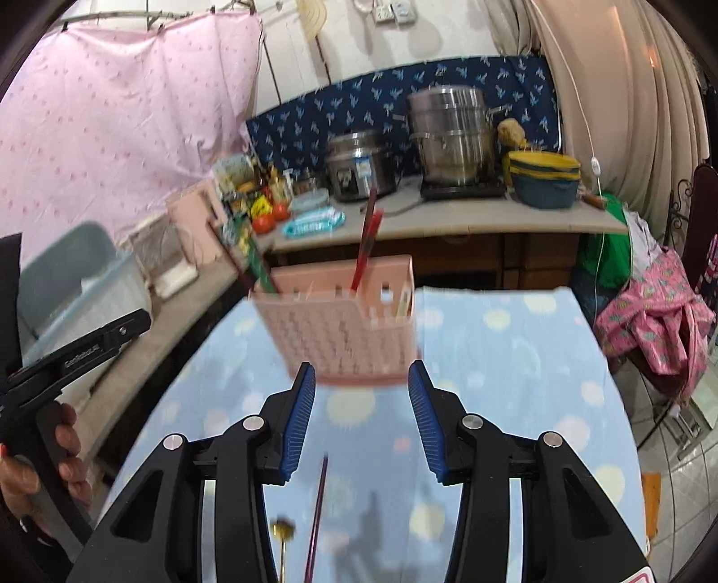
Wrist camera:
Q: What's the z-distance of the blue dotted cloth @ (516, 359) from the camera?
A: 322 mm
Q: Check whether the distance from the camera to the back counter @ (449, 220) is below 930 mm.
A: yes
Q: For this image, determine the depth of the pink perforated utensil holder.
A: 301 mm
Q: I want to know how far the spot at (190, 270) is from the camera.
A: 698 mm
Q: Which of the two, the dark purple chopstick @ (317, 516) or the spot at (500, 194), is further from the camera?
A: the spot at (500, 194)
